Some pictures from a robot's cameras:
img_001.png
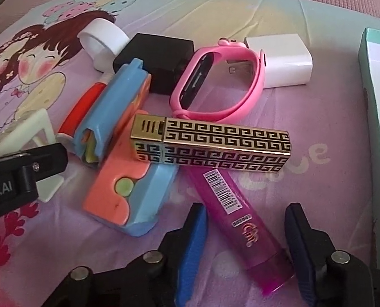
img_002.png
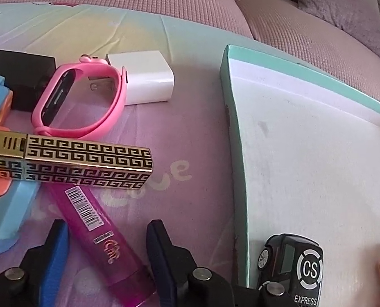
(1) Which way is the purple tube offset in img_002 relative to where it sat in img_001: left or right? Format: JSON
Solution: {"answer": "left"}
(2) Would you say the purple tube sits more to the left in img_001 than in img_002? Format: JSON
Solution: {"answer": "no"}
